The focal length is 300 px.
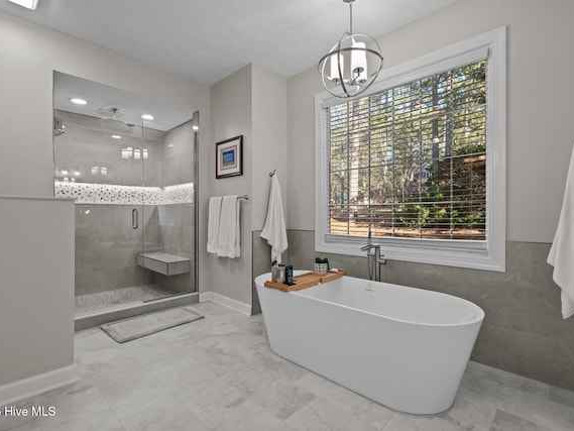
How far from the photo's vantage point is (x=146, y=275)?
3879 mm

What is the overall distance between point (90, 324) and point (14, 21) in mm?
2698

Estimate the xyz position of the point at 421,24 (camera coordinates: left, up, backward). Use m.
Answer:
(-1.11, 1.57, -2.50)

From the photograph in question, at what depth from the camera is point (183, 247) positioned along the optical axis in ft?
12.7

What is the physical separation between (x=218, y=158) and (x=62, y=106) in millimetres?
1796

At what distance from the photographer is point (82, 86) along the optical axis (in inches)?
118

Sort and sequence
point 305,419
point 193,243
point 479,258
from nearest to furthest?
point 305,419
point 479,258
point 193,243

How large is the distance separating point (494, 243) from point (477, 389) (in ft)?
3.12

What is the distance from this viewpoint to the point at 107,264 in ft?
12.6

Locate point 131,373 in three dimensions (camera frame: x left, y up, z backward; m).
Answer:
(1.07, -1.09, -2.09)

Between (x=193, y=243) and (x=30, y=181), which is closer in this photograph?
(x=30, y=181)

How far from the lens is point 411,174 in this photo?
259 centimetres

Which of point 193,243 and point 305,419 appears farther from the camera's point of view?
point 193,243

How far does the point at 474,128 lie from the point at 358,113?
3.47ft

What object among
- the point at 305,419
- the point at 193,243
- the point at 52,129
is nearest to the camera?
the point at 305,419

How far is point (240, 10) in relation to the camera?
7.94 feet

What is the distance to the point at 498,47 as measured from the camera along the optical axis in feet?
6.87

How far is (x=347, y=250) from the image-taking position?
302 cm

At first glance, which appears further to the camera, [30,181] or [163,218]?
[163,218]

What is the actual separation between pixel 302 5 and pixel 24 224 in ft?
7.98

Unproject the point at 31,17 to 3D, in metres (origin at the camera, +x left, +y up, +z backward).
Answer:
(2.11, 1.64, -2.51)

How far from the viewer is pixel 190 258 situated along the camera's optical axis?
3801 mm

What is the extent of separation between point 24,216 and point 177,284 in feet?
7.05
